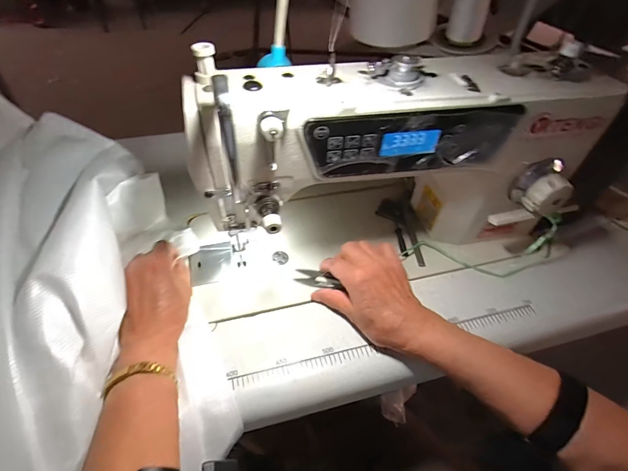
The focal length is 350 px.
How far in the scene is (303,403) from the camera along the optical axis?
349mm

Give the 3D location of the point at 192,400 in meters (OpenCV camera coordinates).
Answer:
(-0.112, 0.151, 0.323)

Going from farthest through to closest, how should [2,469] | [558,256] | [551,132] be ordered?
[558,256] → [551,132] → [2,469]

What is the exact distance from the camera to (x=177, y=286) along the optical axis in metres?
0.365

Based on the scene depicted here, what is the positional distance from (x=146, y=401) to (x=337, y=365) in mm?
177

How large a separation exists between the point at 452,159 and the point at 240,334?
11.20 inches

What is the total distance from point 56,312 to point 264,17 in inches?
79.06

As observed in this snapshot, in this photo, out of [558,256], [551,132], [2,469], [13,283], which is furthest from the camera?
[558,256]

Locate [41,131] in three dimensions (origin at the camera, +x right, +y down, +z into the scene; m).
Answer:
(-0.361, -0.138, 0.465)

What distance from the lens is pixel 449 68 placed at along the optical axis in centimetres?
34.0

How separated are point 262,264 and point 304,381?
15.6 cm

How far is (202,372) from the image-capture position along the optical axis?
13.51 inches

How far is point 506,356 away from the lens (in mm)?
333

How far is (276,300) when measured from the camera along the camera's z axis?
40.9cm

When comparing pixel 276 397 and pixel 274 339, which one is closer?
pixel 276 397

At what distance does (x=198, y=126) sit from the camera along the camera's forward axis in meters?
0.276

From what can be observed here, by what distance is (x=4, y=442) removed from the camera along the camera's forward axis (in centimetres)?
25.3

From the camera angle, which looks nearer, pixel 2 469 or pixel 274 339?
pixel 2 469

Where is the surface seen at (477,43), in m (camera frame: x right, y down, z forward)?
(0.290, -0.342, 0.626)

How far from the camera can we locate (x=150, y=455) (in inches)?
9.95

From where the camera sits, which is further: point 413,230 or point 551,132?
point 413,230

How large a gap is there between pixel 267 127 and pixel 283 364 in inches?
9.16

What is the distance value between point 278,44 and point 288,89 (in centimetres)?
8.3
